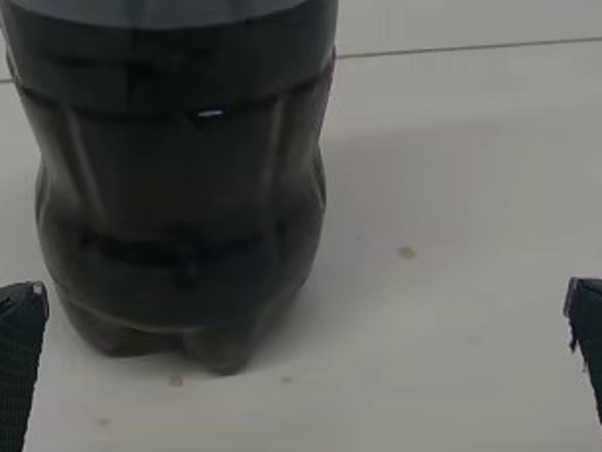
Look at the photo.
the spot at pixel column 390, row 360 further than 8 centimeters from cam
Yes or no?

Yes.

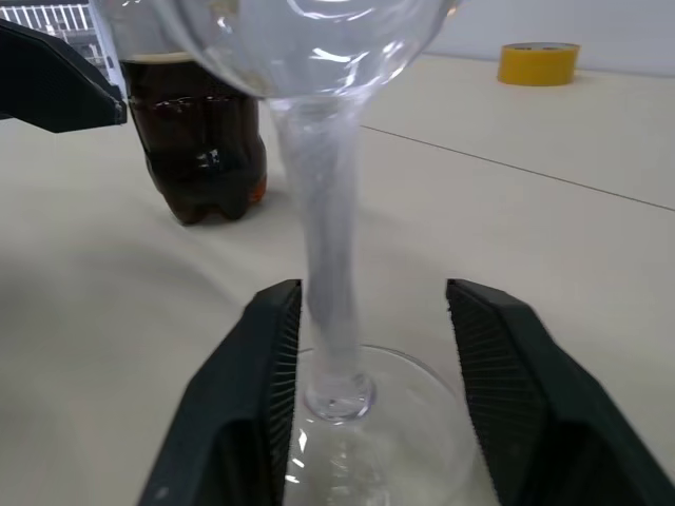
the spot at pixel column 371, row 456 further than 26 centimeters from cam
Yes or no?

No.

